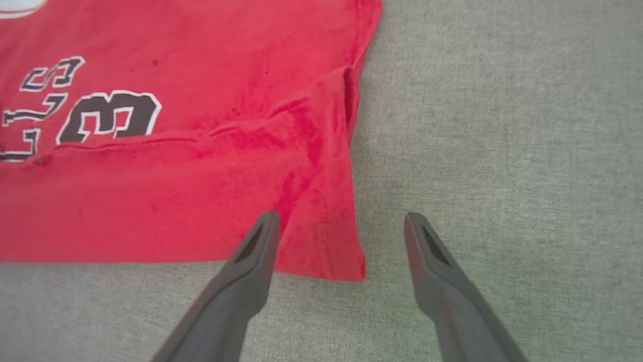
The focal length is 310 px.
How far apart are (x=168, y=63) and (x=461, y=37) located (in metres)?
0.188

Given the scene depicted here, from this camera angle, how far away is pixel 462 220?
5.82 inches

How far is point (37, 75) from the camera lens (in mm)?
257

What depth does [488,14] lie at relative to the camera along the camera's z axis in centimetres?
17.9

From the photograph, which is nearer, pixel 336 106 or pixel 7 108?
pixel 336 106

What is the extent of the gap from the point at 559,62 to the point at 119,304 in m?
0.282

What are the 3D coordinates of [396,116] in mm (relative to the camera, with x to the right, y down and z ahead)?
(41, -35, 171)

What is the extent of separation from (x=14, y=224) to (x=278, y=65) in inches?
8.03

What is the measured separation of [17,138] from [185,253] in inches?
6.78

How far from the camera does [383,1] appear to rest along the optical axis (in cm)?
20.0

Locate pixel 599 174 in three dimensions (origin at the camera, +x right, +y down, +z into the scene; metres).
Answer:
(0.132, -0.003, 0.139)

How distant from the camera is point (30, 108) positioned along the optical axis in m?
0.245

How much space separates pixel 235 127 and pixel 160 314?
0.371 feet

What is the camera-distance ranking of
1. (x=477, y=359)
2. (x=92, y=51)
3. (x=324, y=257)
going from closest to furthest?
(x=477, y=359)
(x=324, y=257)
(x=92, y=51)

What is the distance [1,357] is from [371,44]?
31.5 cm

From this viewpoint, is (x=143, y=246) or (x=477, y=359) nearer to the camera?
(x=477, y=359)

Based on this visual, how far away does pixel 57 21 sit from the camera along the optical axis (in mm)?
271

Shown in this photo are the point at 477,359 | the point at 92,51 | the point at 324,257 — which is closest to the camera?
the point at 477,359

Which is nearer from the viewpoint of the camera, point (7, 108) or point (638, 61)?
point (638, 61)

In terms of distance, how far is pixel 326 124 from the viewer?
0.522 ft

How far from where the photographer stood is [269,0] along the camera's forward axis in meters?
0.210

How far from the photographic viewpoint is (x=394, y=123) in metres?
0.170

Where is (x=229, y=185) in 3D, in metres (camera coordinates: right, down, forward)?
(-0.050, 0.002, 0.176)
